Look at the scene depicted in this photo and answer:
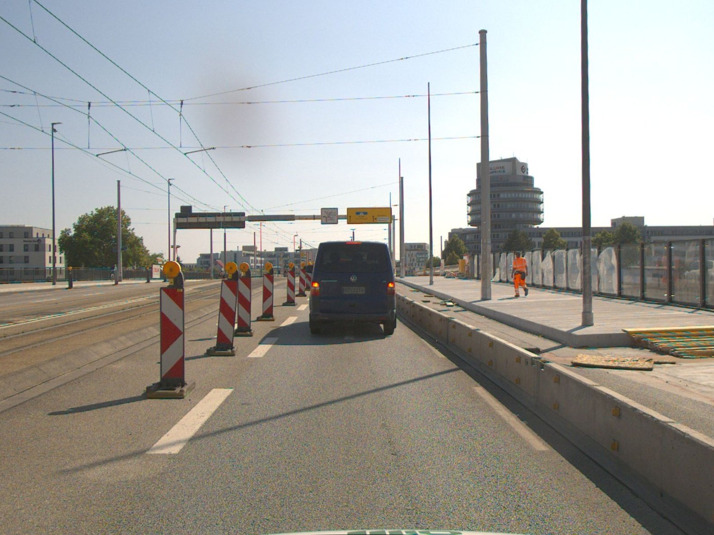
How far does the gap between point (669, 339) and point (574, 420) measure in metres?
8.30

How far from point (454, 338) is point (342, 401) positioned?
16.0 ft

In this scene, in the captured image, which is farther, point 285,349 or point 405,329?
point 405,329

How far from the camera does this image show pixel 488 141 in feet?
88.8

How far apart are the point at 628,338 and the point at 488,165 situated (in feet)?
45.9

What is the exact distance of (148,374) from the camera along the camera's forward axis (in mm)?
9934

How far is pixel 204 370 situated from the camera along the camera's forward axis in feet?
34.1

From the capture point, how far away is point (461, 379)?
9.66 meters

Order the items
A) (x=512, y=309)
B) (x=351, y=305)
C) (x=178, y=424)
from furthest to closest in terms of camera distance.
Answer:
(x=512, y=309) → (x=351, y=305) → (x=178, y=424)

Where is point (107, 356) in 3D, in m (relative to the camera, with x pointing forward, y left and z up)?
(11.69, 4.02, -1.37)

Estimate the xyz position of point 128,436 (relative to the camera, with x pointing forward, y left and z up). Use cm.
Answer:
(634, 200, -141)

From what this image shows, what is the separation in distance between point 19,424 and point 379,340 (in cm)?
849

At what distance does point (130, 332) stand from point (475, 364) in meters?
7.04

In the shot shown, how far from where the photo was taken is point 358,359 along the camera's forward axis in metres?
11.6

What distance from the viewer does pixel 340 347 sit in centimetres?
1331

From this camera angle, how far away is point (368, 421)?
707cm

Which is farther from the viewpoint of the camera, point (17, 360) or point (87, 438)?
point (17, 360)

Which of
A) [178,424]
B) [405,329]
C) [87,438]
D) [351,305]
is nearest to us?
[87,438]

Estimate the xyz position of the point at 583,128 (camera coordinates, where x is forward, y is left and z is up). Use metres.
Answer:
(15.89, -5.02, 2.94)

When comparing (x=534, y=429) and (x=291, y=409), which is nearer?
(x=534, y=429)

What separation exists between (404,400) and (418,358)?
374cm

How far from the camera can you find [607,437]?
5780mm

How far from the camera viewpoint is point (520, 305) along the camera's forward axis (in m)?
23.2
